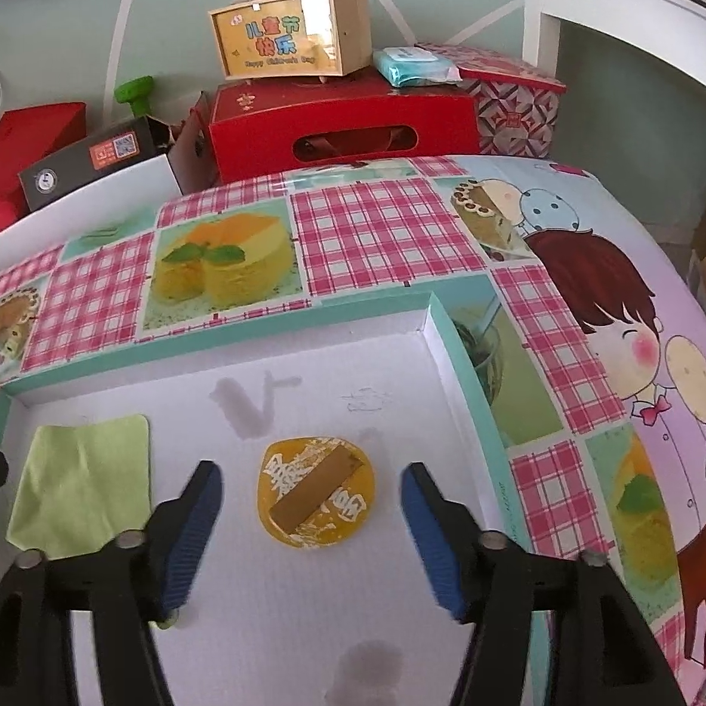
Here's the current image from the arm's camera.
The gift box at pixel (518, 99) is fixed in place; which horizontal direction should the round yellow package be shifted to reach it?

right

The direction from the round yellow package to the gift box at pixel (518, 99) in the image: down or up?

up

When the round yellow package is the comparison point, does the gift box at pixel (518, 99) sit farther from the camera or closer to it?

farther

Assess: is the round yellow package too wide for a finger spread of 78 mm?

no

